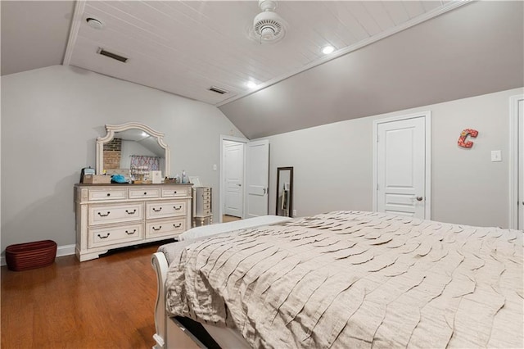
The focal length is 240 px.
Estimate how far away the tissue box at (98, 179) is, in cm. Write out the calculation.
Opposite edges: (83, 179), (111, 179)
Actual size ≈ 37.4 cm
Apparent size = 111 - 83 = 28 px
Distance from the camera = focal length * actual size / apparent size = 240 * 37.4 / 28 = 320.6 cm
